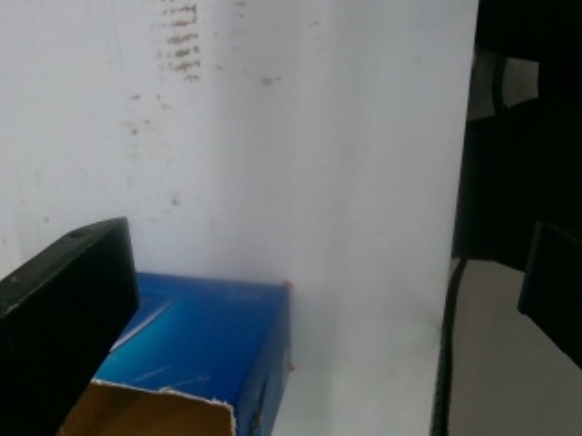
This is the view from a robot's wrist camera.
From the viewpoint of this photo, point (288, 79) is 335 millimetres away.
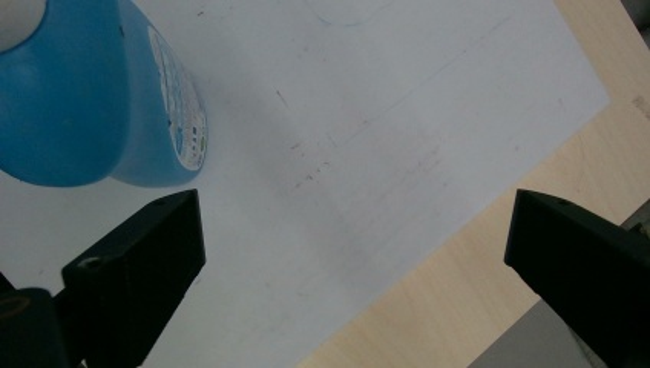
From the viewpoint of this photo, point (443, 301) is 306 millimetres away.
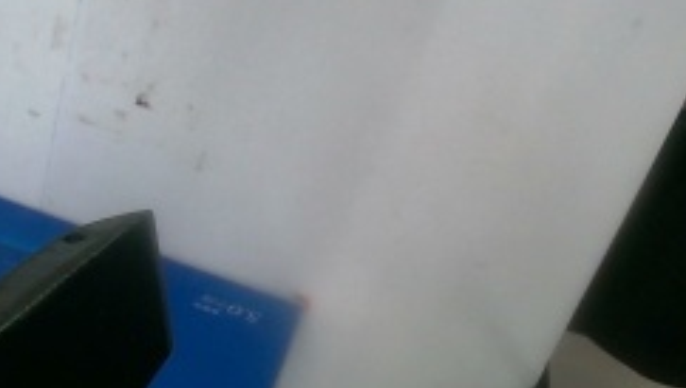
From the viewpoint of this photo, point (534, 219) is 324 millimetres away.
